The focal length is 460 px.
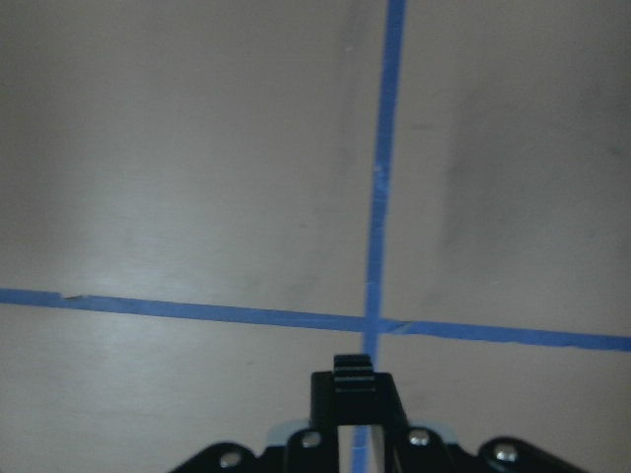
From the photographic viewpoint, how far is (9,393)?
0.298m

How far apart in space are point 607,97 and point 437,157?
9.9cm

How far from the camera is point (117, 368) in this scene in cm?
29.2

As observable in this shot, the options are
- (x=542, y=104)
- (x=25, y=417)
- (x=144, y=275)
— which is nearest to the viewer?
(x=542, y=104)

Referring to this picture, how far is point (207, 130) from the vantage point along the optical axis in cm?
26.2

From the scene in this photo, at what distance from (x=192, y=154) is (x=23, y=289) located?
138 millimetres

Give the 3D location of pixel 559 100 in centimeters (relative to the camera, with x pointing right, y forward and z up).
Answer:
(13.4, 25.4, 7.6)

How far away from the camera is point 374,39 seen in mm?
250

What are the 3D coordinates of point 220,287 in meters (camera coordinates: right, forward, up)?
(-0.059, 0.280, -0.031)

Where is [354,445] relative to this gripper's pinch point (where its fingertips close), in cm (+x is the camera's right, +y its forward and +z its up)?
(1.2, 13.8, -7.9)

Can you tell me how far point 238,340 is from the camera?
0.939ft

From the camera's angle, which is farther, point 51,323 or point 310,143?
point 51,323

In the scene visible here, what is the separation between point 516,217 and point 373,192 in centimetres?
8.5

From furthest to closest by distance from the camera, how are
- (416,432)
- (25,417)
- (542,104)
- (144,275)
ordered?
(25,417), (144,275), (542,104), (416,432)

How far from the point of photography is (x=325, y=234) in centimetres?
27.2

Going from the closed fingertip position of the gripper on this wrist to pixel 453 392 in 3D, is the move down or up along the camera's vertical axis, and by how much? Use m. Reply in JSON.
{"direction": "down", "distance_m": 0.041}

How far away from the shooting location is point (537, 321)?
27.9 centimetres

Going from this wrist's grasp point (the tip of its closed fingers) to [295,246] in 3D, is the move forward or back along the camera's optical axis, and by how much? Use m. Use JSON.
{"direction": "forward", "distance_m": 0.114}

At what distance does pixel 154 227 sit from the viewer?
27.3 centimetres

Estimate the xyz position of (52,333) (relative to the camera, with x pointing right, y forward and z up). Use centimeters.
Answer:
(-16.7, 28.8, -6.1)

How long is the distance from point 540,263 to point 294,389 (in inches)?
6.67

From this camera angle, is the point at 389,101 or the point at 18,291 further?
the point at 18,291

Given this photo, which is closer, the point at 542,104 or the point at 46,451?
the point at 542,104

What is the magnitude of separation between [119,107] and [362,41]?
14.1 cm

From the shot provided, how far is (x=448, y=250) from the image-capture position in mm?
272

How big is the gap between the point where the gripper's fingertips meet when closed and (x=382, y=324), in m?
0.125

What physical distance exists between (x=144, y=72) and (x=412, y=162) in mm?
159
